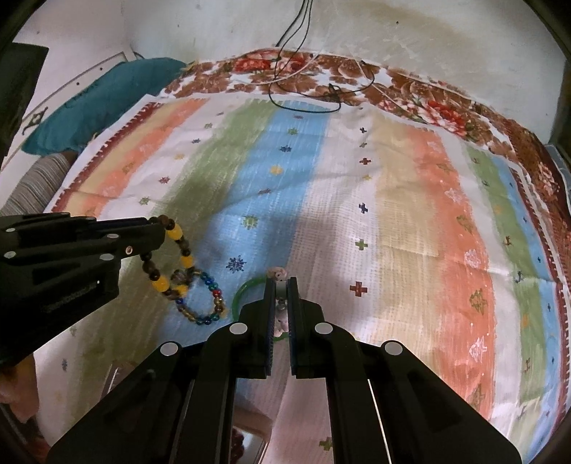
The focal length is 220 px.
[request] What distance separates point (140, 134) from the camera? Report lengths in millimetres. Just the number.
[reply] 448
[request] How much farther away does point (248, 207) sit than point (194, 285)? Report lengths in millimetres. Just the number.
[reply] 59
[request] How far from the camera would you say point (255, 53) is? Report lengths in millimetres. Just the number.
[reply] 642
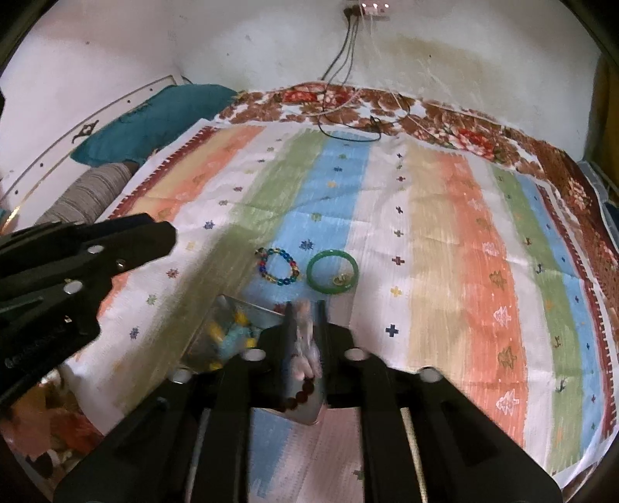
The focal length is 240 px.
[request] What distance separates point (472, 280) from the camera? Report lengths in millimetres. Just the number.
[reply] 306
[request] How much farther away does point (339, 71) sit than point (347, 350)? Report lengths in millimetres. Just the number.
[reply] 666
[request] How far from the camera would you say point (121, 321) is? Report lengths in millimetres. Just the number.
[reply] 268
